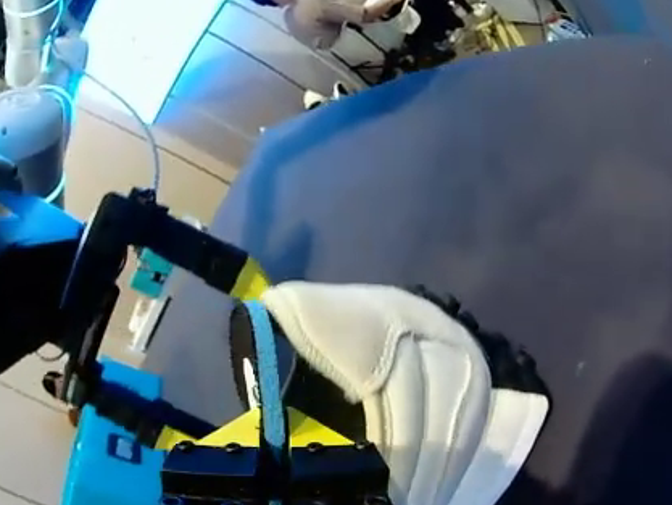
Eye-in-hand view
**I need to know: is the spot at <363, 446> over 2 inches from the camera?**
yes

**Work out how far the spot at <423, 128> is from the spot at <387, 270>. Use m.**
around 0.15 metres

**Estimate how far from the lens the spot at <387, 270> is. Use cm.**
around 26 centimetres

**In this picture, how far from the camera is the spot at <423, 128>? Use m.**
around 0.31 metres

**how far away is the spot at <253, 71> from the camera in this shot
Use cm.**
around 178 centimetres

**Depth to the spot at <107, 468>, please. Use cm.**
around 31 centimetres

